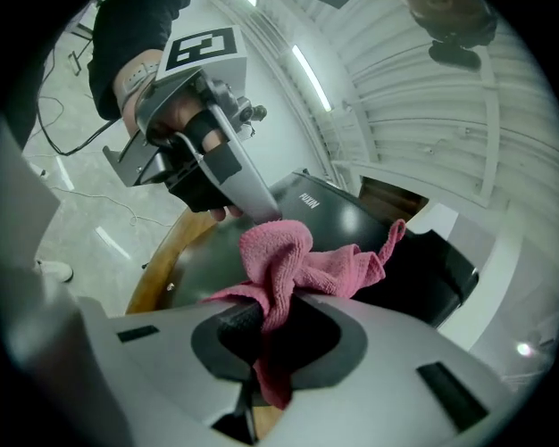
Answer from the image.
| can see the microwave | no |
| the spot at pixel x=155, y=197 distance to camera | 1.23 m |
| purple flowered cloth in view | no |
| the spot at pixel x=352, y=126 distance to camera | 1.95 m |
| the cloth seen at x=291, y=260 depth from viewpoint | 0.09 m |
